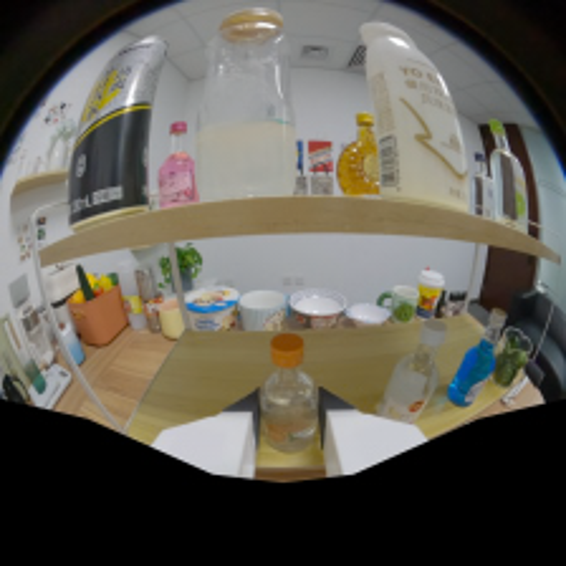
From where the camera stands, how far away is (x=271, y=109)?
0.226 feet

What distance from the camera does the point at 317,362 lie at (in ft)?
0.771

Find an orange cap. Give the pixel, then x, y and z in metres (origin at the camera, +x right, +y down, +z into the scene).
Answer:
(286, 352), at (0.002, 0.034, 0.108)

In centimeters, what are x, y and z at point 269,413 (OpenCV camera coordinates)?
(-0.8, 7.7, 11.6)

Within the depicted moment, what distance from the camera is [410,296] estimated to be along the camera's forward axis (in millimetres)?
577

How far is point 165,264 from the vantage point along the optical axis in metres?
1.180

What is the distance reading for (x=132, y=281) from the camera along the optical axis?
1.731 feet

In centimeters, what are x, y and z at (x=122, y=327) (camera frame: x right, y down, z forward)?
(-51.2, 13.6, 55.7)

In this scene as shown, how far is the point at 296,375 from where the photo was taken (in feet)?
0.385

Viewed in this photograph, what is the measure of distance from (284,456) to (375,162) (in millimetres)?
256

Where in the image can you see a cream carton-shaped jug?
(410, 107)

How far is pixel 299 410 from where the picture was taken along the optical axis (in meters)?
0.114

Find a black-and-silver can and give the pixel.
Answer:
[112,132]

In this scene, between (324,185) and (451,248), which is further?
(451,248)

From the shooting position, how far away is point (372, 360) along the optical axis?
230 mm

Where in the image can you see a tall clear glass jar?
(248,107)

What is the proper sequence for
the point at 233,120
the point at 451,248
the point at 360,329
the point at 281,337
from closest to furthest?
the point at 233,120
the point at 281,337
the point at 360,329
the point at 451,248

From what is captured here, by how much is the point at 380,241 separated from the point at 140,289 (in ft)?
6.317

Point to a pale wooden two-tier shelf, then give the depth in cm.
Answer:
(317, 218), 6.0 cm

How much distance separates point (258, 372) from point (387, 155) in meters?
0.223

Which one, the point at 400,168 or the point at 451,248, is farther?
the point at 451,248

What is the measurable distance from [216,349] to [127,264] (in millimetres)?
474
